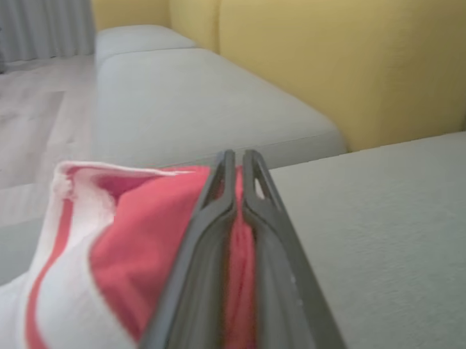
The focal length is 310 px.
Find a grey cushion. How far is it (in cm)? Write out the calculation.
Position in the image: (187, 107)
Edge pixels: (98, 107), (310, 107)
Size in the image = 310 − 98 = 212 px
True size ≈ 58.0 cm
Depth = focal length × true size / size in the image = 310 × 58.0 / 212 = 84.8 cm
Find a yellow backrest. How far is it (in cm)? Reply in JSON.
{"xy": [363, 38], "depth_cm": 70.2}
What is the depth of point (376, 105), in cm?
71.1
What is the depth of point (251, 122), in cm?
71.0
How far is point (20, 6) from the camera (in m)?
3.00
